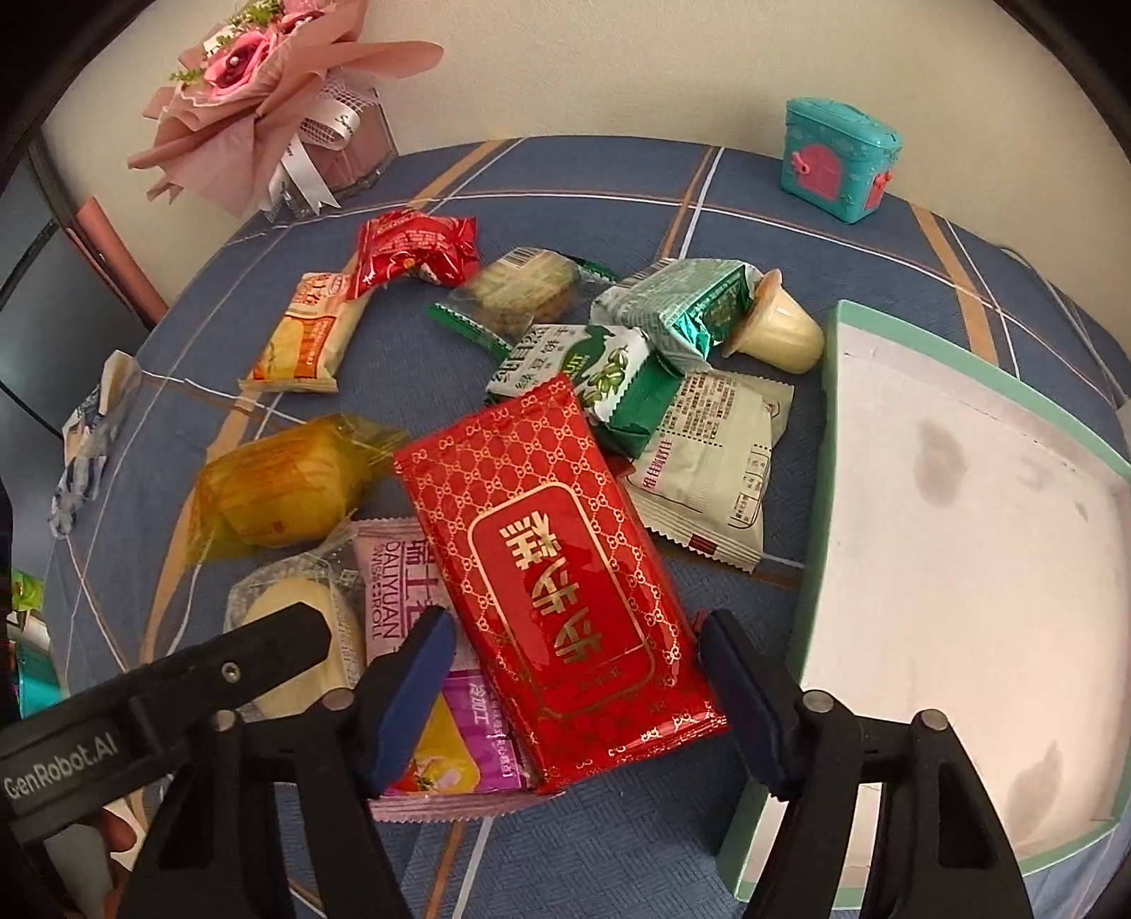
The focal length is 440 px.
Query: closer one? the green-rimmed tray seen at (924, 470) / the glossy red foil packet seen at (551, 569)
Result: The glossy red foil packet sits closer.
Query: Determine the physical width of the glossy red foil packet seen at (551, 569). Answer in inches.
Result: That'd be about 2.2 in.
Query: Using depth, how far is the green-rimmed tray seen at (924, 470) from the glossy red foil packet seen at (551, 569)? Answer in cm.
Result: It comes to 16.7 cm.
